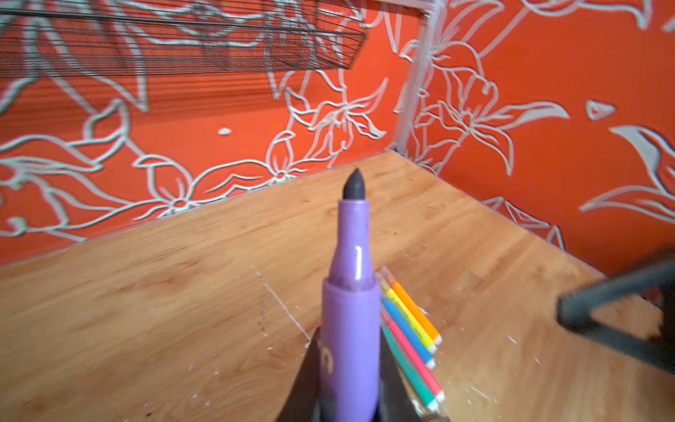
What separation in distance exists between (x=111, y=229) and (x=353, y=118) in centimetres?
60.5

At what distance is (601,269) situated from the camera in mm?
542

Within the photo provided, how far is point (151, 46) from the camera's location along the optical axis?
36.5 centimetres

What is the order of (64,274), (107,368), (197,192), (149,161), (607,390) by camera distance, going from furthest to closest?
(197,192), (149,161), (64,274), (607,390), (107,368)

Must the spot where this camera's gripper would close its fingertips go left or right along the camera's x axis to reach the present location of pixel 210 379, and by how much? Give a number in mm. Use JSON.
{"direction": "left", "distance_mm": 158}

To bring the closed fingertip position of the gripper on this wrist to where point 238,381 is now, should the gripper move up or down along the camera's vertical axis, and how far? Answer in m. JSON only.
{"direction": "down", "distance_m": 0.150}

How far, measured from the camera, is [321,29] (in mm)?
509

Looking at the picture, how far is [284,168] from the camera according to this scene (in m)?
0.63

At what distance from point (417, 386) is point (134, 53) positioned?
0.59 metres

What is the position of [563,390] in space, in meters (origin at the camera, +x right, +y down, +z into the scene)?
(0.290, 0.232, 0.311)

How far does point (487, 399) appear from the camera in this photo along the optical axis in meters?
0.30

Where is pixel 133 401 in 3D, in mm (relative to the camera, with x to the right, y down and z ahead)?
(-233, 206, 262)

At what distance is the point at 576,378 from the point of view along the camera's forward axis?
1.065 feet

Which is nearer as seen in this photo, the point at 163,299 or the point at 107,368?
the point at 107,368

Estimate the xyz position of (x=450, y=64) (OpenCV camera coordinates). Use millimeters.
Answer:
(305, -367, 671)

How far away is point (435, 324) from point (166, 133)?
561 mm

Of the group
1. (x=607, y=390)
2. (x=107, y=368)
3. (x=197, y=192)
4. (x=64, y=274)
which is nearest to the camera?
(x=107, y=368)

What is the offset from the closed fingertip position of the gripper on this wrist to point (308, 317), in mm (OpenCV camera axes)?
(-51, 109, 260)

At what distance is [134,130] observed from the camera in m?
0.41

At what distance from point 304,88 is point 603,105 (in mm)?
618

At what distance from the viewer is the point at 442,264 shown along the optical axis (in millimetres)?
456

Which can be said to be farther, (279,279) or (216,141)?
(216,141)

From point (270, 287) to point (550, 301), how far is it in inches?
19.12

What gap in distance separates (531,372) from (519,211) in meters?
0.43

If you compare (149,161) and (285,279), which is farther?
(149,161)

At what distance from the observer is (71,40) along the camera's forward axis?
12.42 inches

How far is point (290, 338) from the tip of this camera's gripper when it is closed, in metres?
0.28
